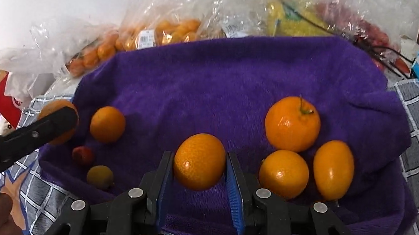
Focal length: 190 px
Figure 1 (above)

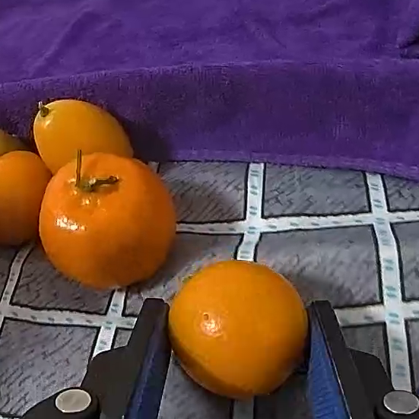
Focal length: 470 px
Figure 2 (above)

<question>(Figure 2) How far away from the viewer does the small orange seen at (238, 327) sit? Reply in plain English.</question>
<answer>Its depth is about 9.9 centimetres.</answer>
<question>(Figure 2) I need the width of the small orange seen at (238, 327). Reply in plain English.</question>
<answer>Something like 3.2 centimetres.</answer>
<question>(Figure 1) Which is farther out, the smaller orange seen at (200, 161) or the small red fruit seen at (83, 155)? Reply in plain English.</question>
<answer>The small red fruit is farther.</answer>
